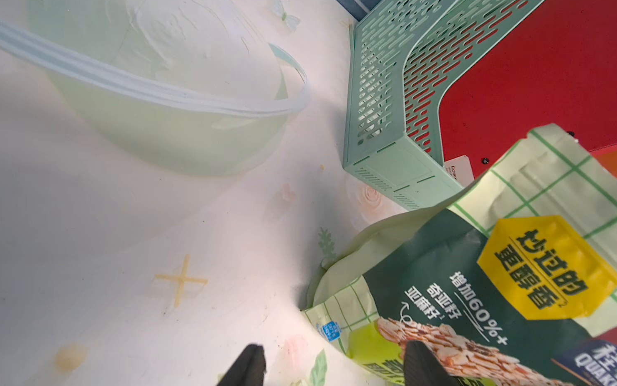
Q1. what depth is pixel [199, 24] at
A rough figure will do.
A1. About 11 in from the camera.

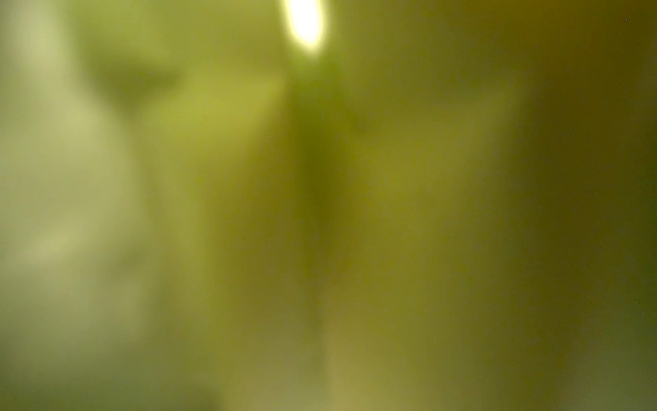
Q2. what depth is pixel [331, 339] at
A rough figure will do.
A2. About 2 in from the camera.

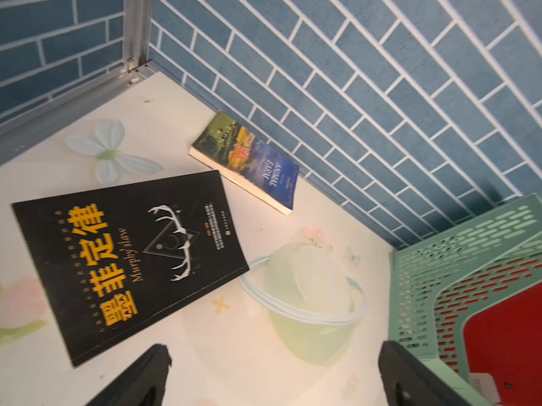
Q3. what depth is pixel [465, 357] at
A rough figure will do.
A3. About 15 in from the camera.

